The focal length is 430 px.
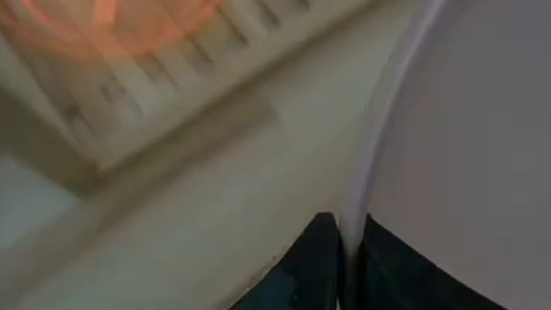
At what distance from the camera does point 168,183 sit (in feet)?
0.836

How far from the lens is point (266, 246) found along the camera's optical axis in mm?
251

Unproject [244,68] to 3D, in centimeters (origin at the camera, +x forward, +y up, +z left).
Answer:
(26.1, 5.2, 1.9)

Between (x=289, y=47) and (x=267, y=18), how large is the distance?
3.3 cm

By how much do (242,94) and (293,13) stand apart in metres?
0.069

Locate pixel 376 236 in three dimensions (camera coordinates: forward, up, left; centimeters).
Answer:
(8.7, -1.7, -2.1)

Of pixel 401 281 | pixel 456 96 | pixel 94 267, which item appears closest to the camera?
pixel 401 281

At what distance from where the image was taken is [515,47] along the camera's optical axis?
11.2 centimetres

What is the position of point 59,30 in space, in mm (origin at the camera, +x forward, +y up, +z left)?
(271, 76, 132)

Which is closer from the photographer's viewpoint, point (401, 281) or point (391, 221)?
point (401, 281)

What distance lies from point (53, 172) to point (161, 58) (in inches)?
3.95

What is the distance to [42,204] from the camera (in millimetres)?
245

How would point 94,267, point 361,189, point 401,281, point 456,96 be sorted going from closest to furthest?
point 401,281, point 361,189, point 456,96, point 94,267

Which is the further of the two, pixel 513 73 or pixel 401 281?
pixel 513 73

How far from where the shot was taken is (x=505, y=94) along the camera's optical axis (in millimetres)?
116

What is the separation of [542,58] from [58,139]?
190mm

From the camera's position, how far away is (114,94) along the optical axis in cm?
26.3

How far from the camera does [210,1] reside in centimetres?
28.5

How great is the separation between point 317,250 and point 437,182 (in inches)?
2.02

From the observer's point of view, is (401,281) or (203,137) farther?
(203,137)

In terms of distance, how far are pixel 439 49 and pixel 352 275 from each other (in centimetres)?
5.9

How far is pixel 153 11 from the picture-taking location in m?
0.281

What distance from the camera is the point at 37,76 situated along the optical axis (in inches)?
10.36
